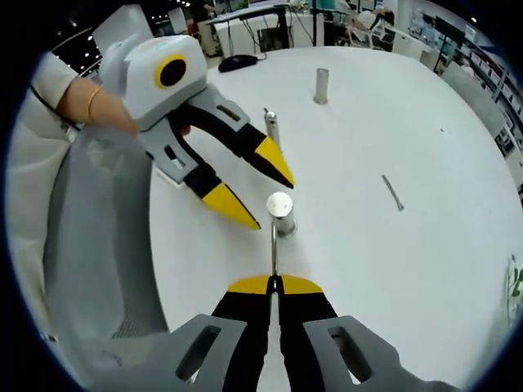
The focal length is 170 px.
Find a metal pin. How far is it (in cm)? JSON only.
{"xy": [280, 204], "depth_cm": 12.3}
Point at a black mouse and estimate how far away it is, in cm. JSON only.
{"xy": [237, 61], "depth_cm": 34.8}
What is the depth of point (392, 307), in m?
0.126
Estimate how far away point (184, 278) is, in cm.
16.8
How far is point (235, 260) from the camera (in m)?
0.173
